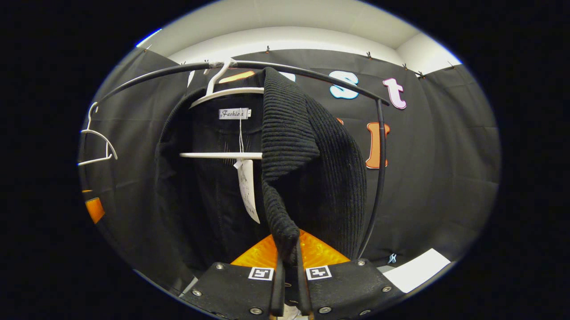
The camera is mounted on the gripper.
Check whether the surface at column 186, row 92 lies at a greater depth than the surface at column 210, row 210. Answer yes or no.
Yes
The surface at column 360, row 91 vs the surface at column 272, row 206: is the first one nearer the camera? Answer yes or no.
No
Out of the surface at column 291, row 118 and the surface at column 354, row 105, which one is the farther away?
surface at column 354, row 105
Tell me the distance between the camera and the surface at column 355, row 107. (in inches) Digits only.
29.6
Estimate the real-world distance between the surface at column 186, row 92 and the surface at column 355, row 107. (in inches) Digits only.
54.9
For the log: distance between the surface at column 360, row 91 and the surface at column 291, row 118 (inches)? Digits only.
12.3
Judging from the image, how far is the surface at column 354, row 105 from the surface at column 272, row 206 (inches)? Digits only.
35.6
